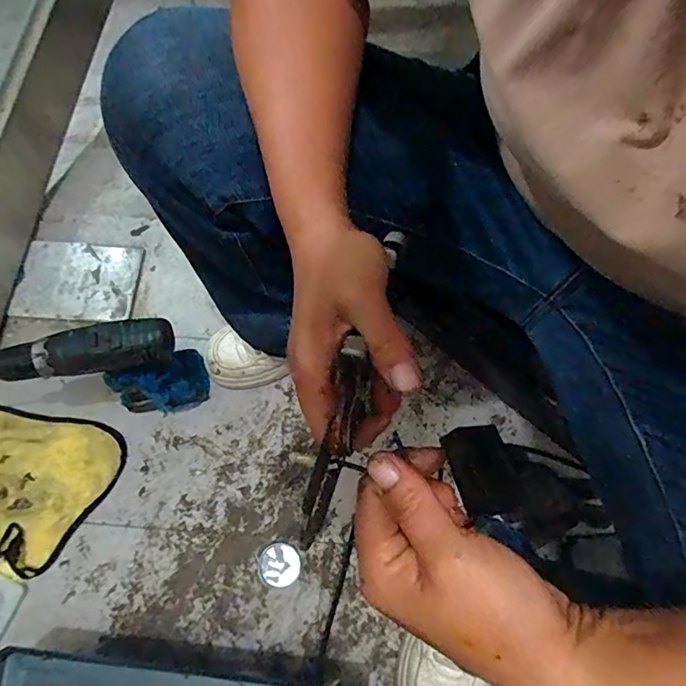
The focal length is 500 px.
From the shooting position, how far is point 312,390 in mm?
256

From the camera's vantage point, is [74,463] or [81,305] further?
[81,305]

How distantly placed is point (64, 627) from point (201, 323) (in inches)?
17.36

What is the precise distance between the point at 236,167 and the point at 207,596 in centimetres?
54.9

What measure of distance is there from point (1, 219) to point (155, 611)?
64.3 centimetres

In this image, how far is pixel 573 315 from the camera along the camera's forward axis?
0.41 m

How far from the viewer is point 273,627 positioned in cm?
64.3

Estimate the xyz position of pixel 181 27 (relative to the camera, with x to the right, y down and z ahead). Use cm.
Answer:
(-10.9, -21.4, 34.2)

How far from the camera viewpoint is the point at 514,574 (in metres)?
0.19

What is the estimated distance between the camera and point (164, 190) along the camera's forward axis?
38.2 centimetres

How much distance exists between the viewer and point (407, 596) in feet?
0.66

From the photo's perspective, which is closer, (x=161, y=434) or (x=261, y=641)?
(x=261, y=641)

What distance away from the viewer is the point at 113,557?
2.231 feet

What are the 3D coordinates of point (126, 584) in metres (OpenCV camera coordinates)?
(-0.287, 0.320, 0.668)

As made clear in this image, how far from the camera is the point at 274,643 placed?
638 millimetres

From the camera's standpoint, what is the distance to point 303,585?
0.66 m

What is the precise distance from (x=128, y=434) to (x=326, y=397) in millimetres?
567

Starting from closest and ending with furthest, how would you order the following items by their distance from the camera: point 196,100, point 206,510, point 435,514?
point 435,514 → point 196,100 → point 206,510

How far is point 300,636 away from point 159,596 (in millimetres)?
192

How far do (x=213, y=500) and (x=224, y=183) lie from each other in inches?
18.59

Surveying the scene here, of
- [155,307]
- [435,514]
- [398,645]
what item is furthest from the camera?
[155,307]

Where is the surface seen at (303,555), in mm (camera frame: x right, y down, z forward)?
(-52, 280, 664)

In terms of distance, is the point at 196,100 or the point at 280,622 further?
the point at 280,622
